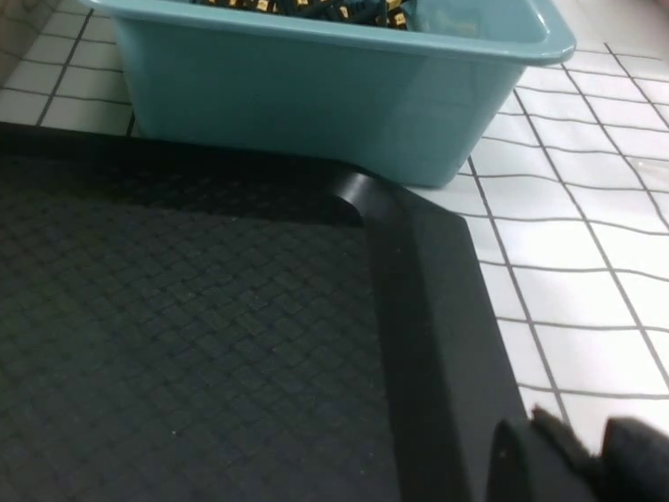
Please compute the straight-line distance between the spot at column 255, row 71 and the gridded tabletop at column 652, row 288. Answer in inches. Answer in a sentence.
That's roughly 8.4 inches.
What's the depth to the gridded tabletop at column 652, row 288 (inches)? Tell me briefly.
Roughly 15.6 inches from the viewpoint.
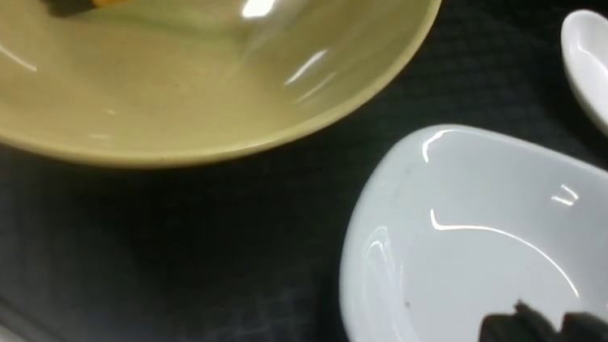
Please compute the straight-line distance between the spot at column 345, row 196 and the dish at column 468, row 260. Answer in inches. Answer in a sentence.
That's roughly 2.2 inches.
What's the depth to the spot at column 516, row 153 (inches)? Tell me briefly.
Roughly 12.1 inches from the viewpoint.
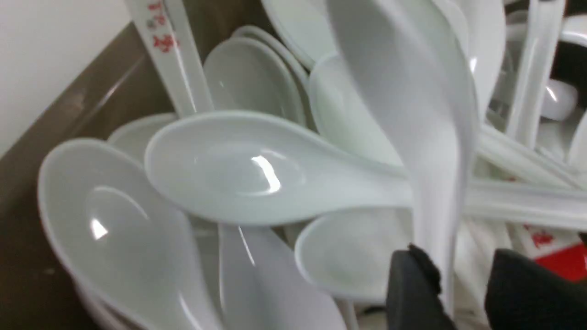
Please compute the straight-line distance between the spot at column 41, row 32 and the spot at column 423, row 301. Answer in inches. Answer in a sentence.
That's roughly 10.8 inches.
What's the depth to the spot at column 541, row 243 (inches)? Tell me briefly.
Roughly 8.7 inches from the viewpoint.
